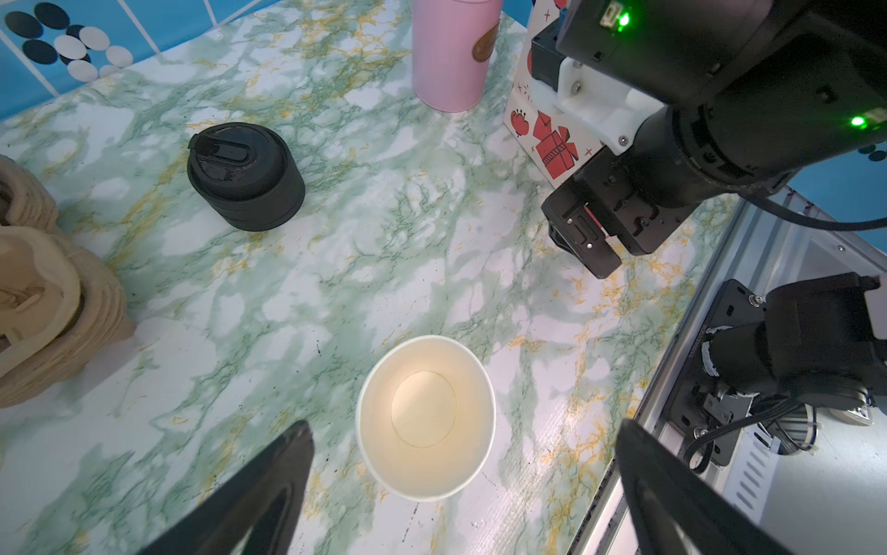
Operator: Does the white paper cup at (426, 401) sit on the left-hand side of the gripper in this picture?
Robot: Yes.
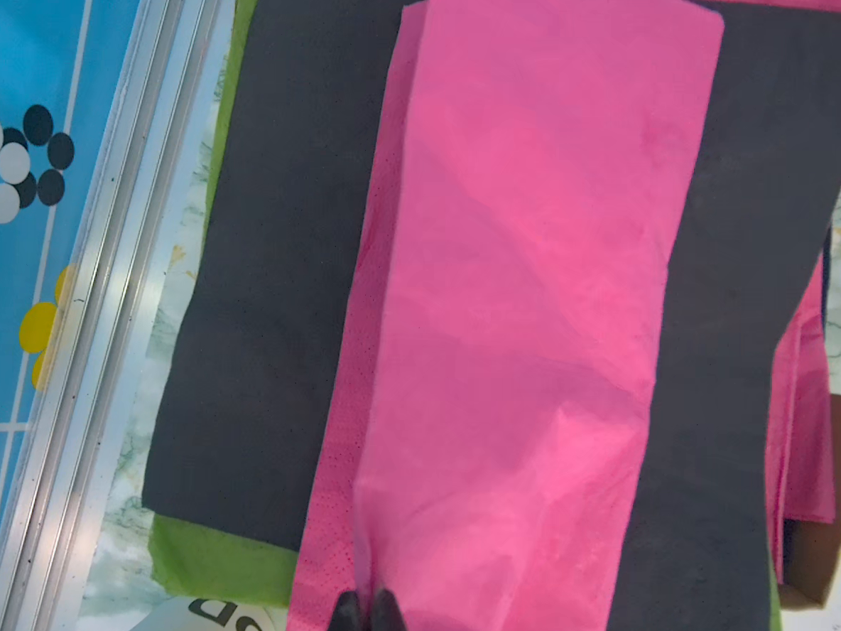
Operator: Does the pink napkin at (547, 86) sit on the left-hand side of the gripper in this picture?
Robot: No.
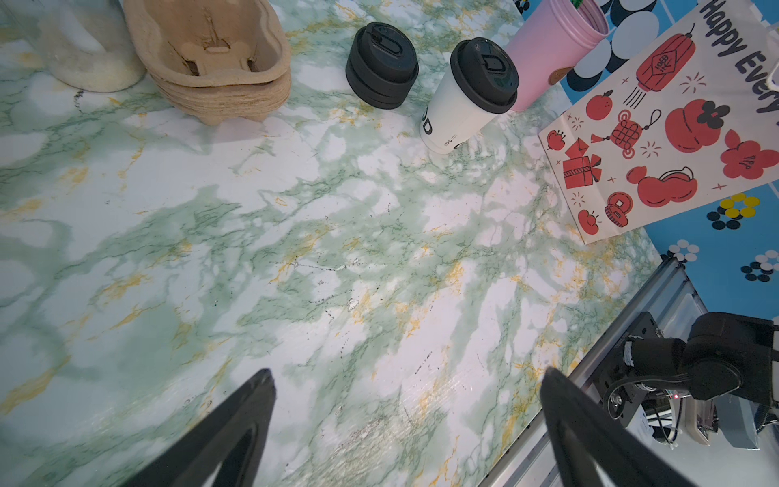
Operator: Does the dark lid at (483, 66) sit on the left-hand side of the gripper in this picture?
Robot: No.
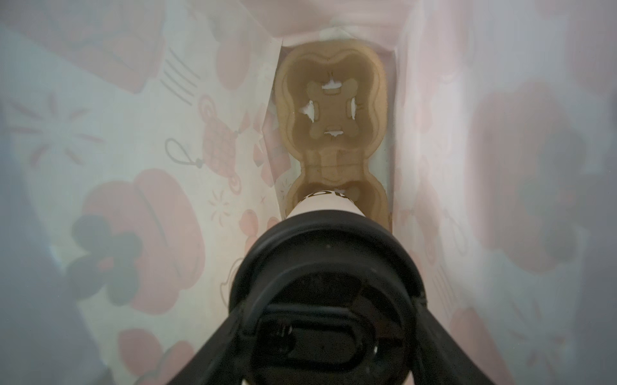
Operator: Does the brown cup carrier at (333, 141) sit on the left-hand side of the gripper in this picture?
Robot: No.
